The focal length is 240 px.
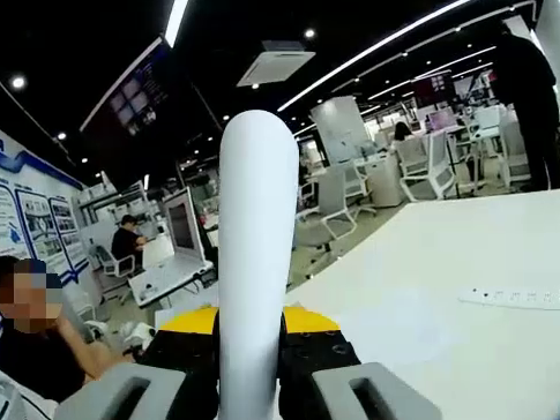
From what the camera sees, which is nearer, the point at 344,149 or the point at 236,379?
the point at 236,379

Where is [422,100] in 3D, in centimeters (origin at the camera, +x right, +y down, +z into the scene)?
(171.5, -123.2, 229.4)

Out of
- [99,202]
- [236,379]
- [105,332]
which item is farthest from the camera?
[99,202]

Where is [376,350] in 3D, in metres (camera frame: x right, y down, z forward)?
(0.180, 0.249, 0.357)

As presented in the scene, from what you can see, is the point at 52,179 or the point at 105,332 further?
the point at 52,179

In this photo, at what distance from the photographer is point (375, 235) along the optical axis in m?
0.858

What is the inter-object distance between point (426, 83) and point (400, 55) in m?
2.768

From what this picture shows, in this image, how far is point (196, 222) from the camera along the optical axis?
2.300 feet

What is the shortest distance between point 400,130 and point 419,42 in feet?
7.903

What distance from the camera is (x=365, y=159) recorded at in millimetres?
3767

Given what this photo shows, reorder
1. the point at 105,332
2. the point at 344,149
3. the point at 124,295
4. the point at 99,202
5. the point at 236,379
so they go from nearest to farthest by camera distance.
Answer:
the point at 236,379
the point at 105,332
the point at 124,295
the point at 99,202
the point at 344,149

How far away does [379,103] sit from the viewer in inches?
197.42

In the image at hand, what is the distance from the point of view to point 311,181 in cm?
435.6

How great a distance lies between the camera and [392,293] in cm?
50.0

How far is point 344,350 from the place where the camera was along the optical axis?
7.5 cm

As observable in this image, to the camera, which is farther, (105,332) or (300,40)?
(300,40)

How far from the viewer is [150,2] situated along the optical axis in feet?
4.396

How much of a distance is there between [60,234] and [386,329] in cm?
375.0

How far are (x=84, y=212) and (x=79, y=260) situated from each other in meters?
1.344

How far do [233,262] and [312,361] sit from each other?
0.044 m

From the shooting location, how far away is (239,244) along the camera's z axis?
0.266 feet

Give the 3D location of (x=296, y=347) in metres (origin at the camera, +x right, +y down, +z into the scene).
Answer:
(0.007, 0.050, 0.078)

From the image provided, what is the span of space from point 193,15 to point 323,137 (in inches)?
147.32
